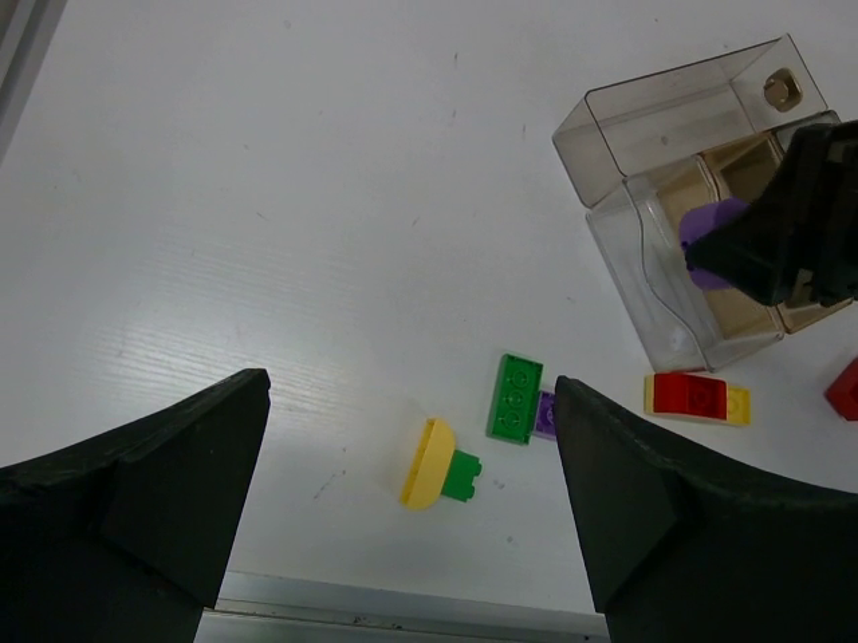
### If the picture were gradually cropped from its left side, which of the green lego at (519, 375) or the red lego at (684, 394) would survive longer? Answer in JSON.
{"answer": "the red lego"}

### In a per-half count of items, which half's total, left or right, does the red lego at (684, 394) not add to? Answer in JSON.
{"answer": "left"}

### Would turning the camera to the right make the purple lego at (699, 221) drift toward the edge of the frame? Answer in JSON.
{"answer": "no"}

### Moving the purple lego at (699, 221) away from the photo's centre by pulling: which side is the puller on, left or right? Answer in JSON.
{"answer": "right"}

